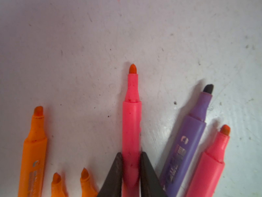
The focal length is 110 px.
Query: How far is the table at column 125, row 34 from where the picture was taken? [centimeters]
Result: 8.6 centimetres.
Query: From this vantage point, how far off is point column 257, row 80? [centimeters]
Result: 8.7 centimetres.
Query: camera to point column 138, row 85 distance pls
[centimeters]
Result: 8.4 centimetres.
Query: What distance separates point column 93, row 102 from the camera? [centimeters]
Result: 9.4 centimetres.
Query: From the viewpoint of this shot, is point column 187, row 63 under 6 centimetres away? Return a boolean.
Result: False
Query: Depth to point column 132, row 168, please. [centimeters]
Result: 8.3 centimetres.
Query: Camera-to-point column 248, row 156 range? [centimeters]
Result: 9.5 centimetres.
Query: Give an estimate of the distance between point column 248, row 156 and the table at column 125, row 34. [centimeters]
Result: 14.1 centimetres.
